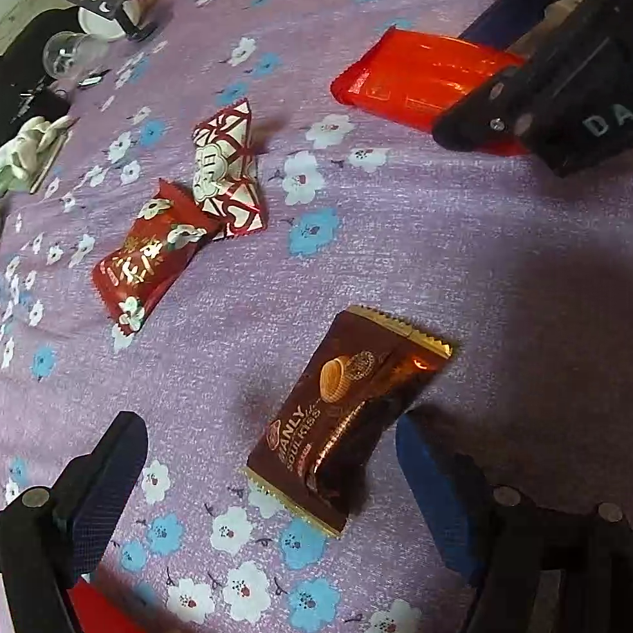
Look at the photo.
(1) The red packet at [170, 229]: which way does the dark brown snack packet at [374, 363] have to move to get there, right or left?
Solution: Left
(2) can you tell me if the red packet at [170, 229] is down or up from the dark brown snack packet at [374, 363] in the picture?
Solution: Up
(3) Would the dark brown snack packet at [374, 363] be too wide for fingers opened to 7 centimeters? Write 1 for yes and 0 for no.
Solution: 0
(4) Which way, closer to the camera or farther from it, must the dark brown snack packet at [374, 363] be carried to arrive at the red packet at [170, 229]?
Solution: Farther
